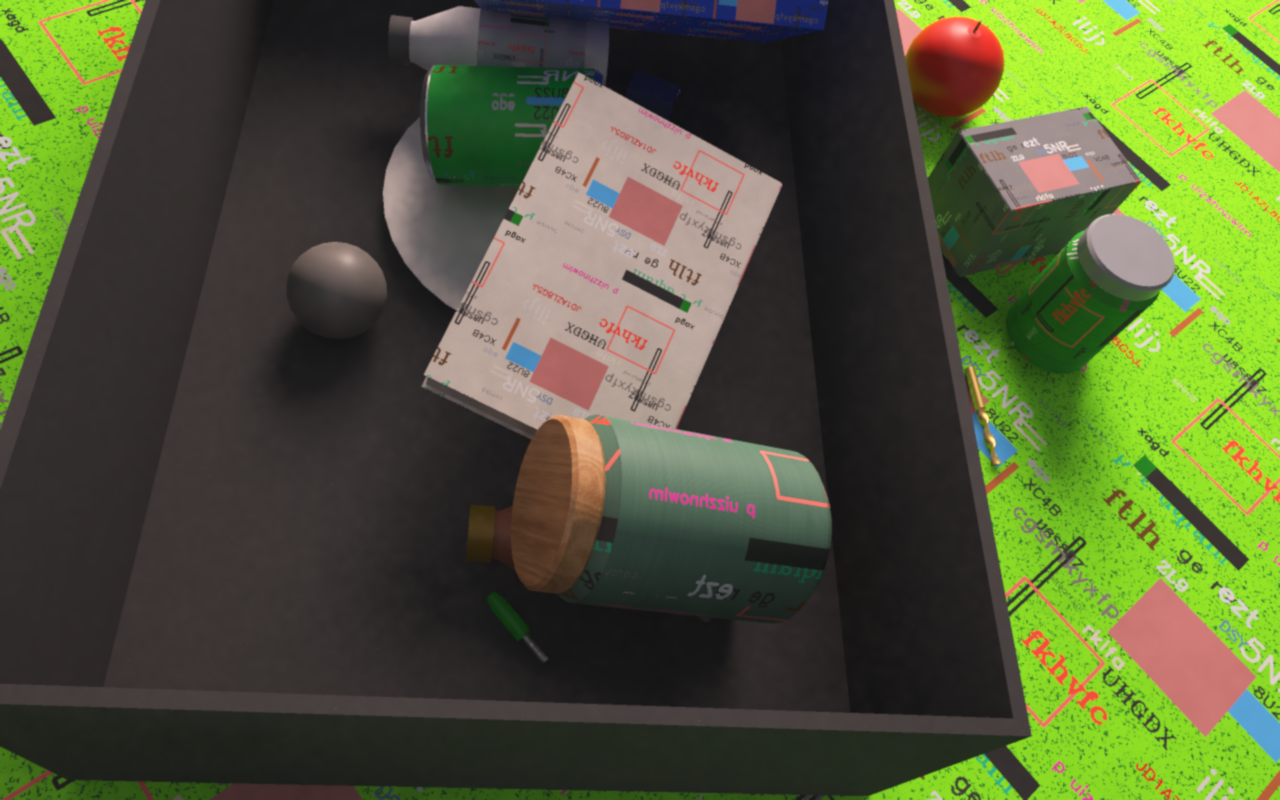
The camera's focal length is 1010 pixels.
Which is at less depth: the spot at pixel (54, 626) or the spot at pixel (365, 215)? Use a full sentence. Comparing how far the spot at pixel (54, 626) and the spot at pixel (365, 215) are from the camera, the nearer is the spot at pixel (54, 626).
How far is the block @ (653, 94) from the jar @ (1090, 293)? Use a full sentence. Measured in 3D, the distance from the block @ (653, 94) to the jar @ (1090, 293) is 32.8cm.
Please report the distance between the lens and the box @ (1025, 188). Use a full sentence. In camera coordinates, the box @ (1025, 188) has a depth of 67.8cm.
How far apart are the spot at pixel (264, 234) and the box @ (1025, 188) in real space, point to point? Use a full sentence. As the crow flies, the spot at pixel (264, 234) to the box @ (1025, 188) is 50.0cm.
